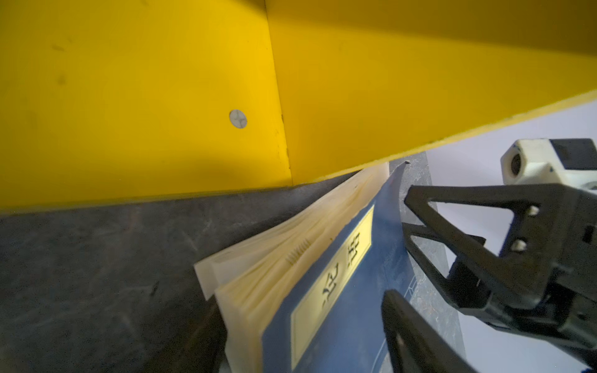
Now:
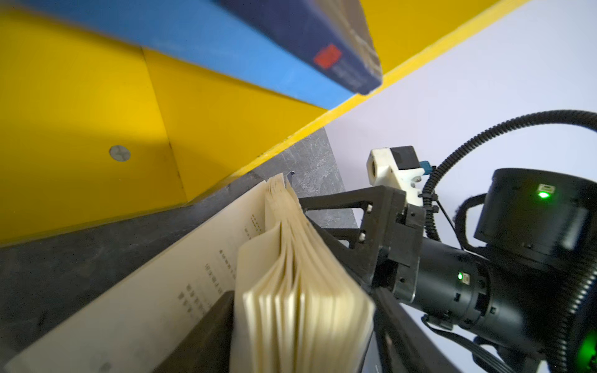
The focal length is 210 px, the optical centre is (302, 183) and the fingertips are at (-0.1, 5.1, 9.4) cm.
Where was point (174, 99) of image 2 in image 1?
[299, 63]
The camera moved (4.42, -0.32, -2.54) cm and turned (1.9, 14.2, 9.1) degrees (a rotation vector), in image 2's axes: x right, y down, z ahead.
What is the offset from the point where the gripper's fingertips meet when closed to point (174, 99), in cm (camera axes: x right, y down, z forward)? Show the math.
Same point in image 1: (299, 63)
Lens distortion: small
Corrected for the turn = (299, 63) rotated by (-1.9, -14.2, -9.1) degrees = (227, 73)
Disparity in x = 227 - 174 = 53 px
Pixels from centre = 227 - 302 = -75 px
Depth = (focal length × move right - pixels from centre × move ahead) / disparity = (210 × 4.42 - (-75) × (-2.54)) / 53 = (928.2 - 190.5) / 53 = 737.7 / 53 = 13.9 cm
Right of the camera ≈ -8.4 cm
Down from the camera ≈ -5.2 cm
Offset = (right, down, depth) - fingertips = (-8.4, -5.2, 13.9) - (-0.1, 5.1, 9.4) = (-8.3, -10.3, 4.5) cm
If I closed now, would that point be between the fingertips? no
